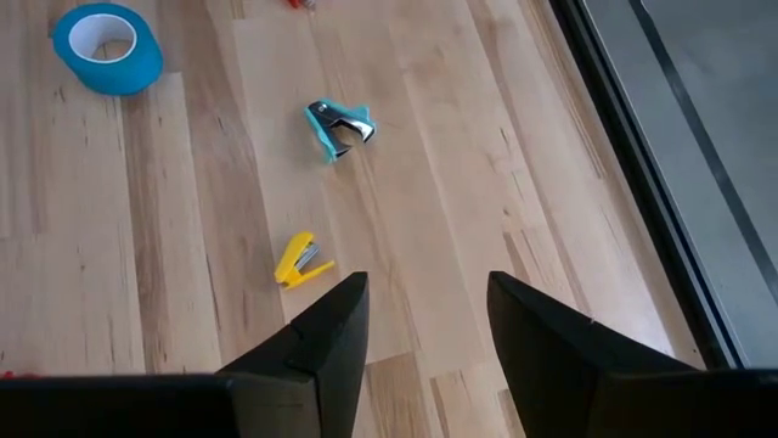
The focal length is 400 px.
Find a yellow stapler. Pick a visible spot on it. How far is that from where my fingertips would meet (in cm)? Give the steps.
Where the fingertips would meet: at (434, 287), depth ≈ 10.9 cm
Yellow stapler: at (300, 251), depth ≈ 27.1 cm
Forward = object depth - fingertip depth = 27.1 - 10.9 = 16.2 cm
Right of the fingertips ≈ -7.6 cm
Down from the fingertips ≈ 0.3 cm
Total distance = √(forward² + right² + down²) = √(16.2² + (-7.6)² + 0.3²) = 17.9 cm
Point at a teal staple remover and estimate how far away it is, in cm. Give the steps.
Pixel: (328, 114)
Opposite edges: (317, 134), (369, 111)
Apparent size = √((369 - 317)² + (134 - 111)²) = 57 px
Real size ≈ 4.4 cm
Distance from the camera = focal length · real size / apparent size = 400 · 4.4 / 57 = 30.9 cm
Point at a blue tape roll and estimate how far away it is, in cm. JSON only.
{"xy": [99, 23], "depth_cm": 28.6}
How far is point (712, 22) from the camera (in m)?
1.789
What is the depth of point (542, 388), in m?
0.076
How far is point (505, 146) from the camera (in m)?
0.349
